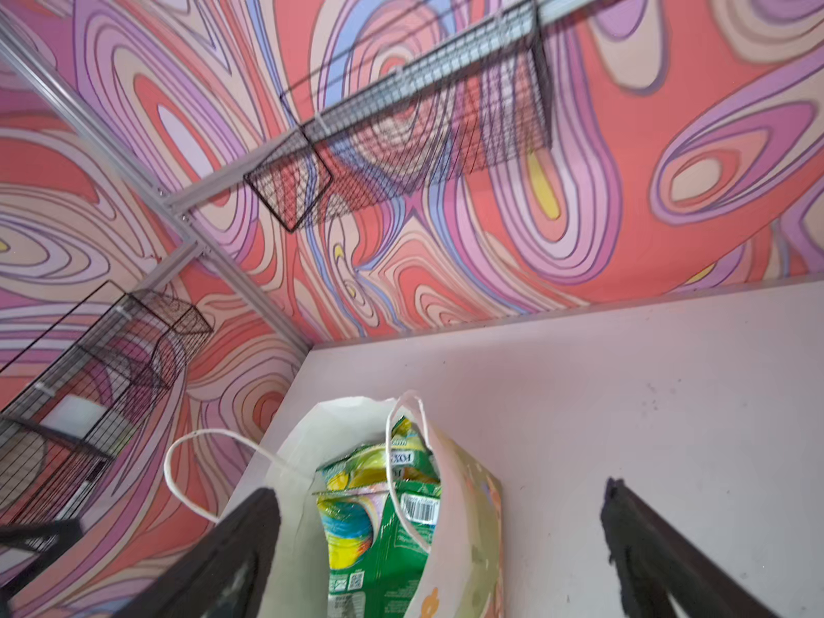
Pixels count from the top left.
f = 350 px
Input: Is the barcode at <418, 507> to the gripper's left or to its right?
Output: left
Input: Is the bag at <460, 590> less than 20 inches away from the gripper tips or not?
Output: yep
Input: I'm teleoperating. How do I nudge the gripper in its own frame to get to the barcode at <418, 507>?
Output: left: 0.4 inches; down: 7.6 inches; forward: 5.3 inches
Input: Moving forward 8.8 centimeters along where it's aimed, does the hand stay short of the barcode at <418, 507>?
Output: yep
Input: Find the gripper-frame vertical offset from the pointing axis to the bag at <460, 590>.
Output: down: 8.5 inches
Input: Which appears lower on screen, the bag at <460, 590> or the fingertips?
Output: the bag at <460, 590>
